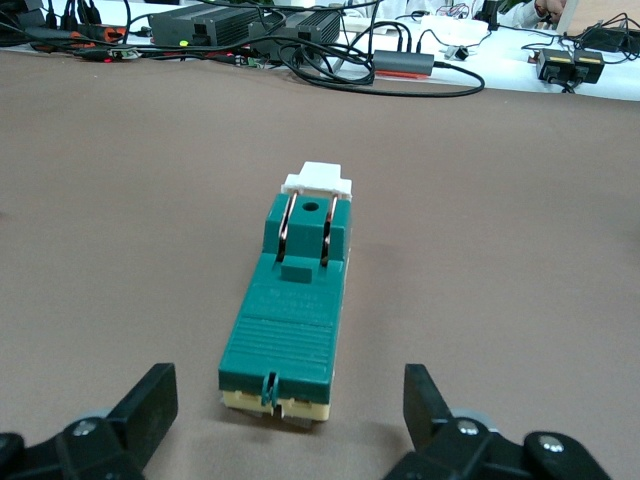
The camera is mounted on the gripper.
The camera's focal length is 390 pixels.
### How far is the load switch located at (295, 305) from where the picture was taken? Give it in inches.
6.7 inches

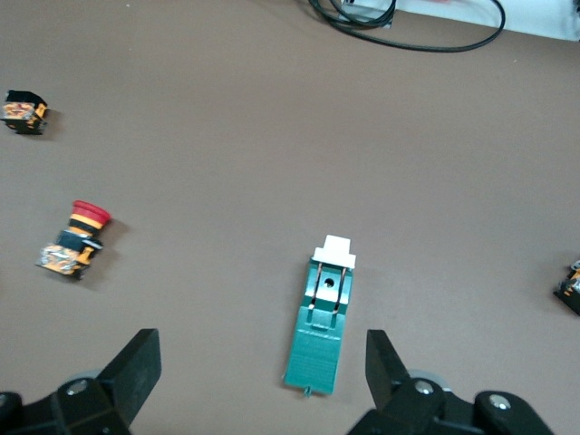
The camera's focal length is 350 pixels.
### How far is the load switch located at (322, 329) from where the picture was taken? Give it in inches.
12.4 inches

